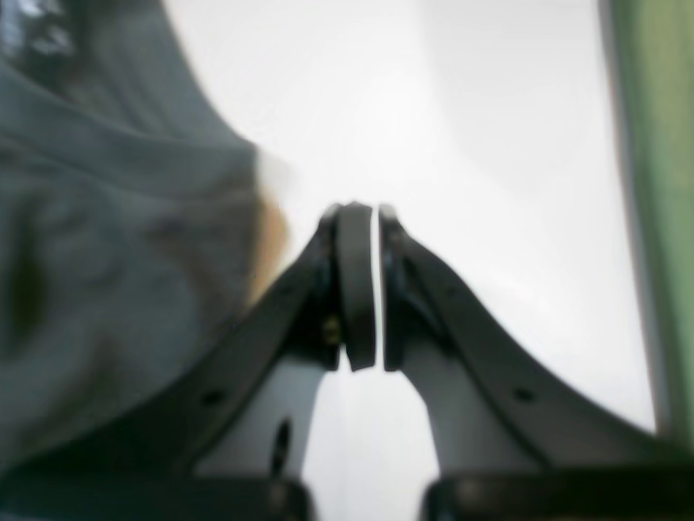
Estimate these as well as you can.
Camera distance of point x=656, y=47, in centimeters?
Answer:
Approx. 18.5 centimeters
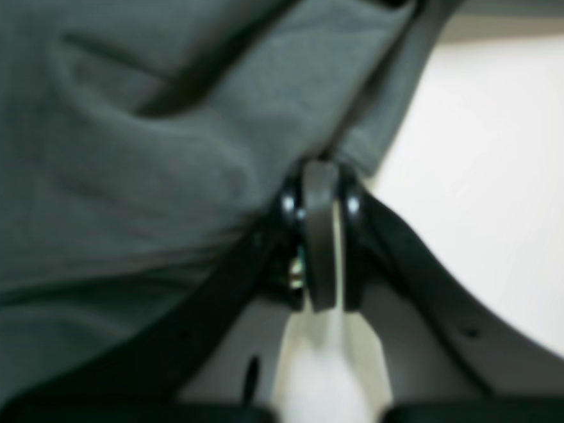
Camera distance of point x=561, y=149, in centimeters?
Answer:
Approx. 12.7 centimeters
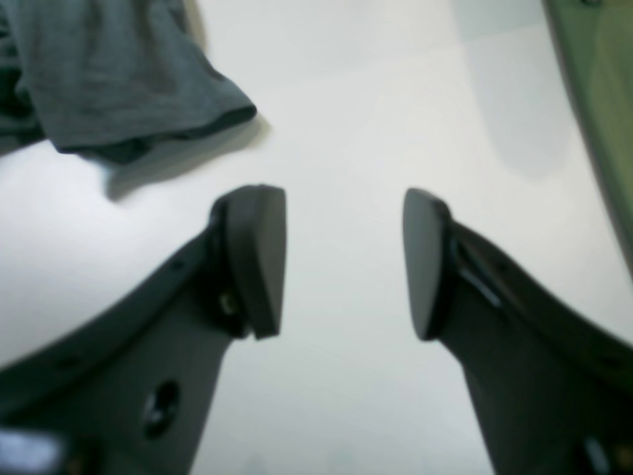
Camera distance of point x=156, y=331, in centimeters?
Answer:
Approx. 6.7 centimeters
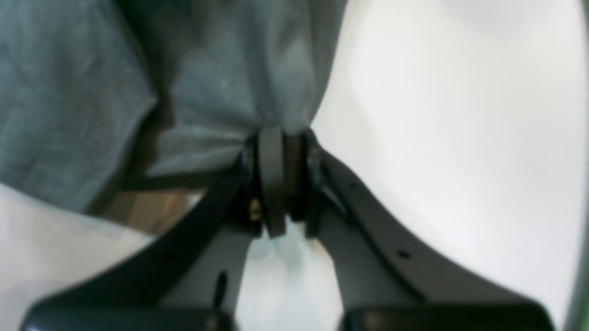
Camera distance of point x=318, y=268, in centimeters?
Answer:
Approx. 12.5 centimeters
